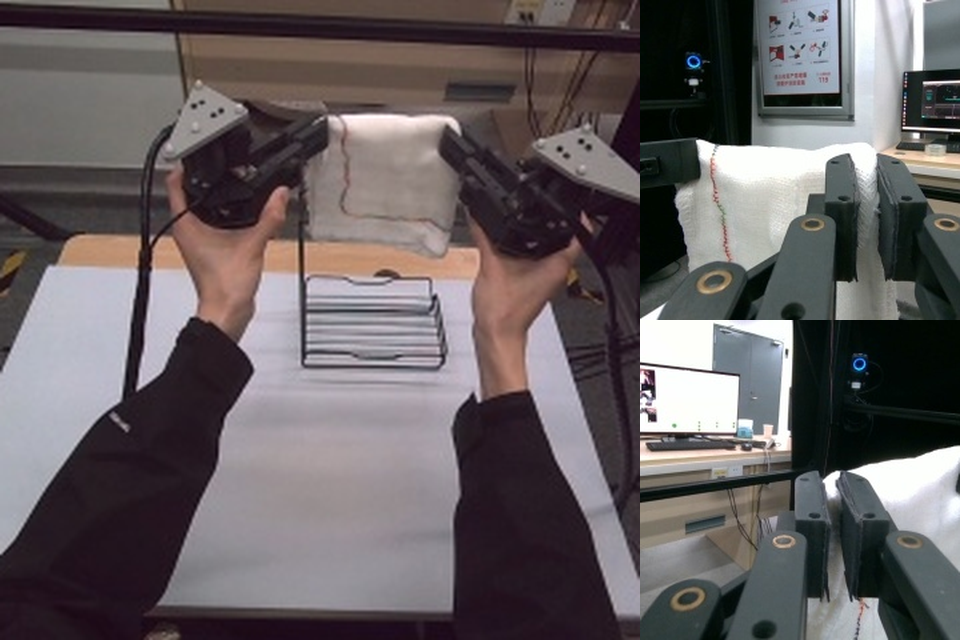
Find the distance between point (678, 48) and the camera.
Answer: About 1.47 metres.
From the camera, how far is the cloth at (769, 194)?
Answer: About 0.13 metres.
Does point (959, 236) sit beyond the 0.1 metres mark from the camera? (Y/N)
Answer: N.
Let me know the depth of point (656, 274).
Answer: About 1.81 metres.
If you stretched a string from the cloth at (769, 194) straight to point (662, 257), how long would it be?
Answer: About 1.78 metres.
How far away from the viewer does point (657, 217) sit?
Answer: About 1.62 metres.
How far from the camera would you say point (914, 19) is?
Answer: About 1.72 metres.
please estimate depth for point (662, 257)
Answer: About 1.68 metres.
